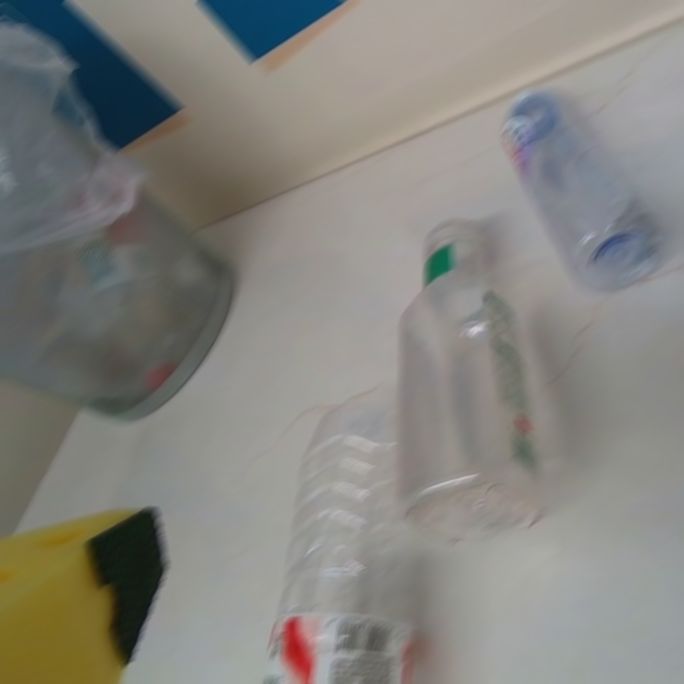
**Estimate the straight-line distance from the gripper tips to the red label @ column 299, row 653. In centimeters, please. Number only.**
18.8

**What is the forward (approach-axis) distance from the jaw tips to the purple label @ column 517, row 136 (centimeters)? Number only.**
32.4

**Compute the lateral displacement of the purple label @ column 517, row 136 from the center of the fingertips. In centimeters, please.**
right: 5.6

